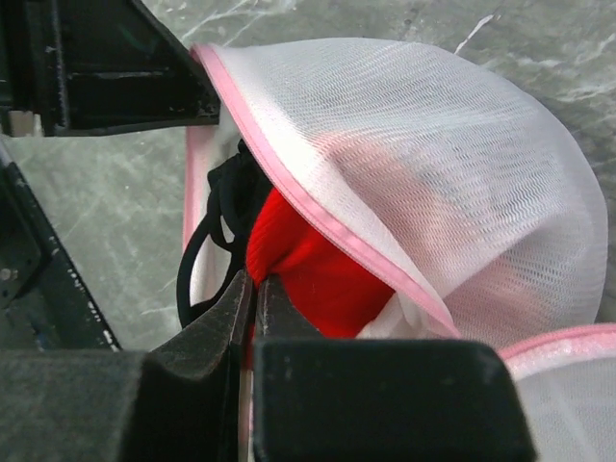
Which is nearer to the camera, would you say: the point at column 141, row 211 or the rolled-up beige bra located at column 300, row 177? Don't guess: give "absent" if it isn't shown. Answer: absent
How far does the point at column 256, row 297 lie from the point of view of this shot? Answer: 118 millimeters
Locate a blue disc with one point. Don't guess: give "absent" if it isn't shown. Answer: absent
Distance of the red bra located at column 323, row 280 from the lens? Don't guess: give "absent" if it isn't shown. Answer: 150 millimeters
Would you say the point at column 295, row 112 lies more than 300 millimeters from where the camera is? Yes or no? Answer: no
